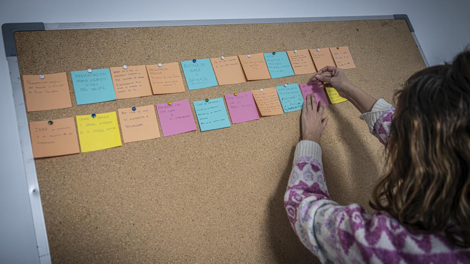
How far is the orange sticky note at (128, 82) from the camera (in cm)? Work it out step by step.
Endpoints: (113, 83), (148, 78)
Physical size ≈ 9.9 cm
Size in the image = √((148 − 113)² + (83 − 78)²) = 35 px
Focal length ≈ 280 px
Depth = focal length × physical size / size in the image = 280 × 9.9 / 35 = 79.2 cm
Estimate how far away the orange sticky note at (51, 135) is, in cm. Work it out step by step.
Endpoints: (30, 140), (77, 135)
Physical size ≈ 11.4 cm
Size in the image = √((77 − 30)² + (140 − 135)²) = 47 px
Depth = focal length × physical size / size in the image = 280 × 11.4 / 47 = 67.9 cm
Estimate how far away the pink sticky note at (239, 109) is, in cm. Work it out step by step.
Endpoints: (238, 93), (245, 121)
Physical size ≈ 9.4 cm
Size in the image = √((245 − 238)² + (121 − 93)²) = 29 px
Depth = focal length × physical size / size in the image = 280 × 9.4 / 29 = 90.8 cm
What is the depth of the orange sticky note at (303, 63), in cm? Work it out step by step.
Endpoints: (297, 49), (306, 74)
Physical size ≈ 9.3 cm
Size in the image = √((306 − 297)² + (74 − 49)²) = 27 px
Depth = focal length × physical size / size in the image = 280 × 9.3 / 27 = 96.4 cm
